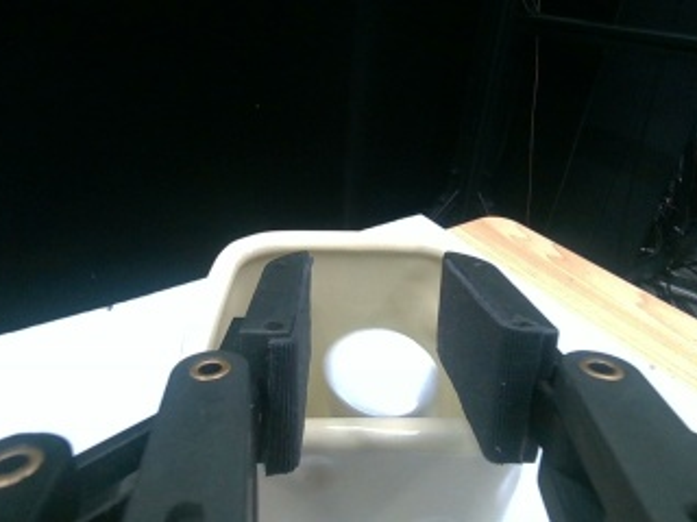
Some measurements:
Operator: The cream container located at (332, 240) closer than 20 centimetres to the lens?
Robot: yes
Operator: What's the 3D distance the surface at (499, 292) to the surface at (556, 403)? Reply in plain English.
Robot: approx 2.3 centimetres
